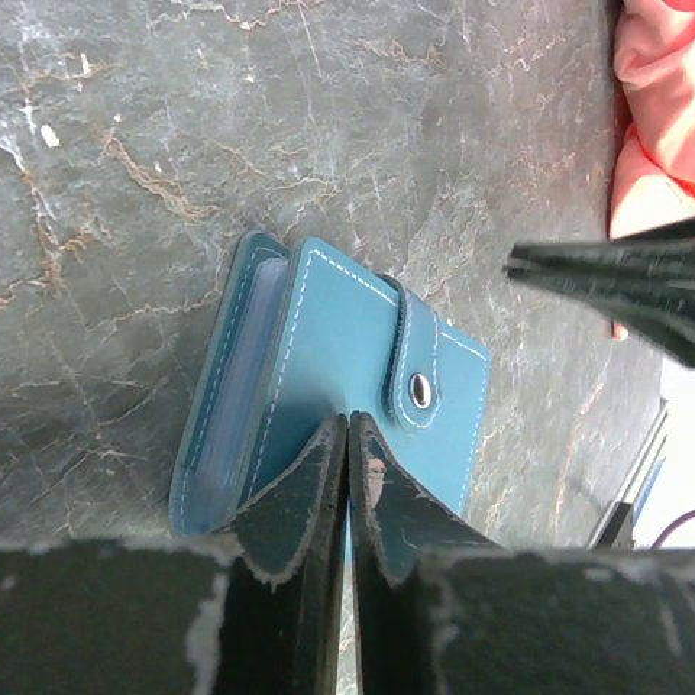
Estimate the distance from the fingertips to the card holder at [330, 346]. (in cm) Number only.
2.0
